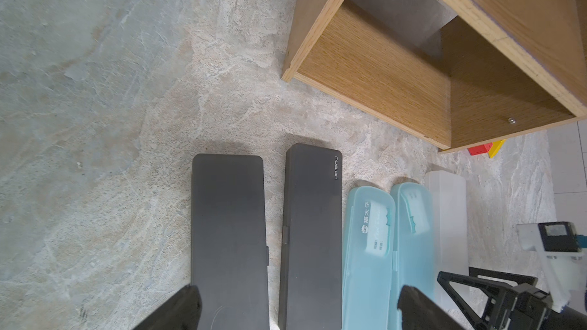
I want to know the distance between the gripper fingertips and the teal case at (413, 236). Use centimetres. 27.2 centimeters
How far must you still advance to be level with the branded matte black rectangular case at (310, 286)? Use centimetres. 9.2 centimeters
